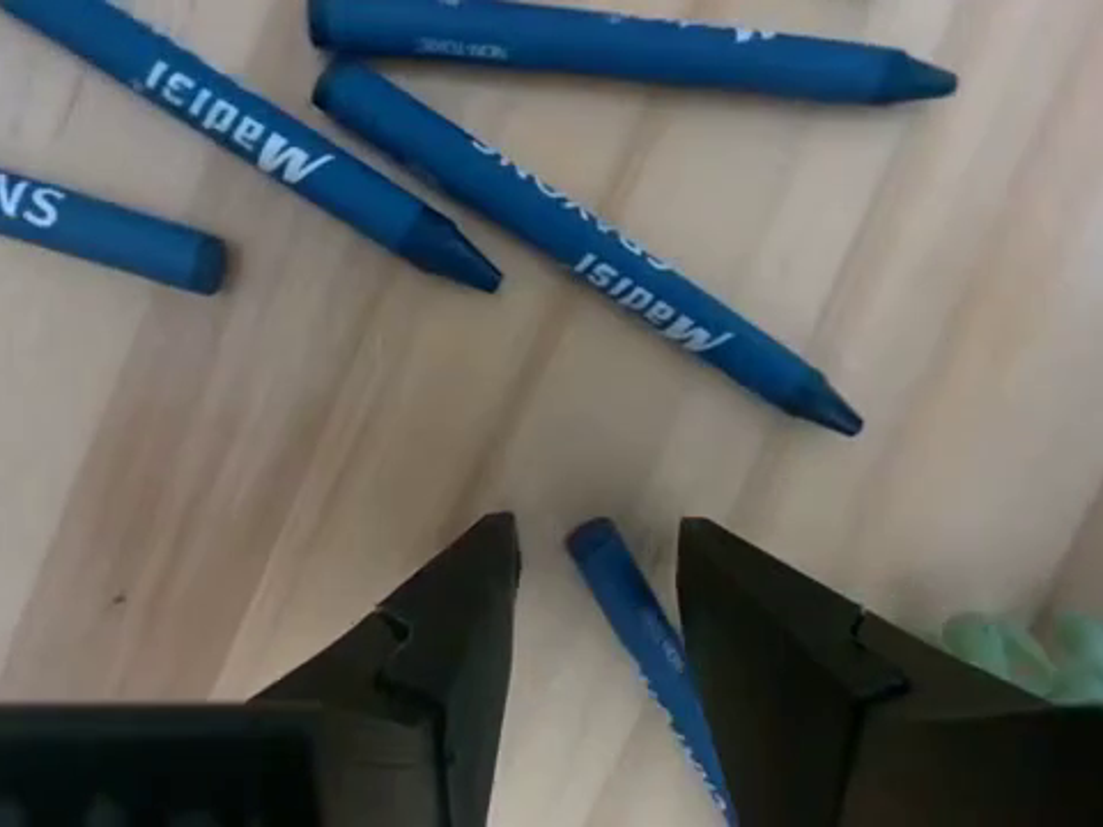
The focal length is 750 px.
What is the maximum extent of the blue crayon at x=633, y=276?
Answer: 8.6 centimetres
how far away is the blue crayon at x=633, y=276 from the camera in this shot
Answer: 9.9 centimetres
